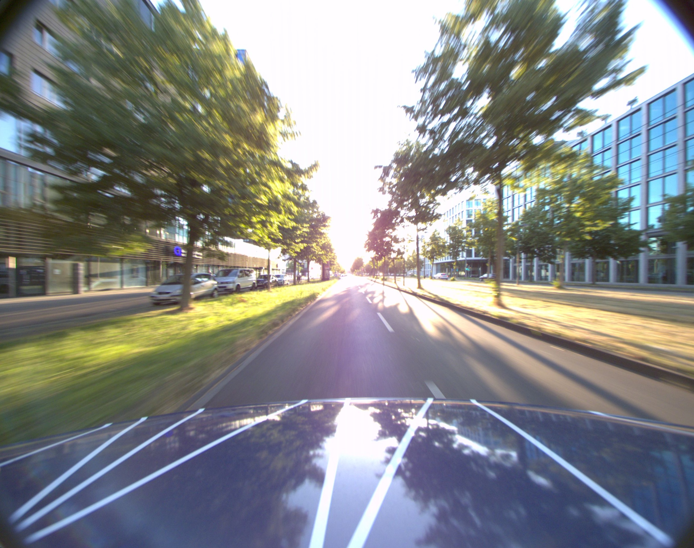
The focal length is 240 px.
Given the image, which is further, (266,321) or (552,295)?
(552,295)

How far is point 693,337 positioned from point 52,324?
18.3 metres

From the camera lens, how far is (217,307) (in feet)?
36.9

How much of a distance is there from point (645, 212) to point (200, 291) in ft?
174

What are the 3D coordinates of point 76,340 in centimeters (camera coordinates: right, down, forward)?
(-642, 150, 575)

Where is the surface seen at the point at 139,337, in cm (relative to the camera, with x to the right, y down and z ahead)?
(-527, 153, 616)

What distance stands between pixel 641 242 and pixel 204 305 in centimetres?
4257

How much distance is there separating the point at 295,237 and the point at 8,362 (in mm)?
15582

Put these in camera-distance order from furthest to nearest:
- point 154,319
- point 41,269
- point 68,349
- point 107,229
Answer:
point 41,269 → point 154,319 → point 107,229 → point 68,349

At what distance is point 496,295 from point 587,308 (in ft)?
13.5

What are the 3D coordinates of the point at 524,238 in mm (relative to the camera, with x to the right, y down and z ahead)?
(27414, -5910, 37972)

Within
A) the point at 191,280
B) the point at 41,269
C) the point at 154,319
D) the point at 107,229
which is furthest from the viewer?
the point at 41,269

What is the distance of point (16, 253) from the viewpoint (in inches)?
570

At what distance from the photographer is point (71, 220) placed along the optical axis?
5647 mm

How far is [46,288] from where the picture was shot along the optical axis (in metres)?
15.7

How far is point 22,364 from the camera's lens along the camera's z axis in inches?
172

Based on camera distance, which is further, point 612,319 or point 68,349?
point 612,319

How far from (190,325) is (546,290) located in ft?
74.2

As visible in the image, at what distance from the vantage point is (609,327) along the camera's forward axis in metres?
6.53

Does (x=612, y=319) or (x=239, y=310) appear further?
(x=239, y=310)

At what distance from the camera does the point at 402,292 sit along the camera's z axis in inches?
733

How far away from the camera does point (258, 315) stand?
8795mm

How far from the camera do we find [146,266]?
23482mm
